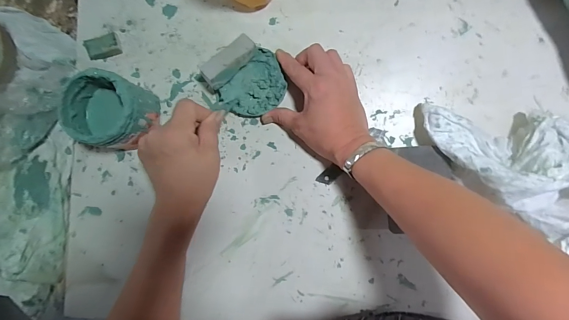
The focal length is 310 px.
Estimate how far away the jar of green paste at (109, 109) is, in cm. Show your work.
Endpoints: (59, 108), (160, 108)
Physical size ≈ 12.0 cm
Size in the image = 160 − 59 = 101 px
Distance = focal length × physical size ÷ size in the image = 310 × 12.0 ÷ 101 = 36.8 cm
